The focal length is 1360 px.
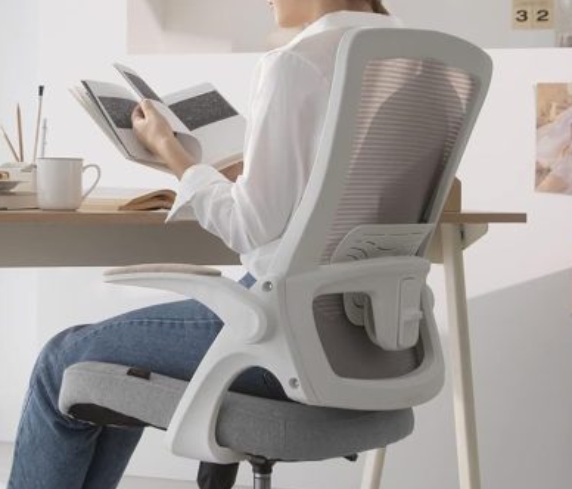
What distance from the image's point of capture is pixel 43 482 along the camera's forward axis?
7.61 ft

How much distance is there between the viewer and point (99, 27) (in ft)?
12.6

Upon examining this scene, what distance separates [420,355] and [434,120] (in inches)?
15.7

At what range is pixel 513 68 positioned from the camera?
356 cm

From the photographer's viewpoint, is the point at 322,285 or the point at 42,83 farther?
the point at 42,83

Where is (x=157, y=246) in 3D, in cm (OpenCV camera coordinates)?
(-24, 0, 255)

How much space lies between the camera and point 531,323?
356 cm

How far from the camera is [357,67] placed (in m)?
1.83

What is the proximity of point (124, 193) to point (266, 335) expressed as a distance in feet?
4.07

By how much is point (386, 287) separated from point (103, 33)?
207 centimetres

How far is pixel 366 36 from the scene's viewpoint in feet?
6.00

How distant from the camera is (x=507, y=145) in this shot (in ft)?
11.7

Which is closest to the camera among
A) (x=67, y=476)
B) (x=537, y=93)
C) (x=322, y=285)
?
(x=322, y=285)

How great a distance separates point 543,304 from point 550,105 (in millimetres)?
511

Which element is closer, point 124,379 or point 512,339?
point 124,379

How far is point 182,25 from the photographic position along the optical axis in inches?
162

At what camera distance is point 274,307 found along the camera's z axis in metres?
1.89

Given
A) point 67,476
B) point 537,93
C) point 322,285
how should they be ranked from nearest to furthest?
1. point 322,285
2. point 67,476
3. point 537,93

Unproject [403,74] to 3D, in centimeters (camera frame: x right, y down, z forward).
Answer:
(16, -24, 192)

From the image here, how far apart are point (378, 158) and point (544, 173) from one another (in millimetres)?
1700

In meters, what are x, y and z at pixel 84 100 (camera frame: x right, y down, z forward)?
(-0.33, -0.24, 2.26)

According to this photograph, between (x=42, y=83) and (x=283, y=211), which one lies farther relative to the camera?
(x=42, y=83)

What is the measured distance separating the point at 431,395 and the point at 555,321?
151 centimetres
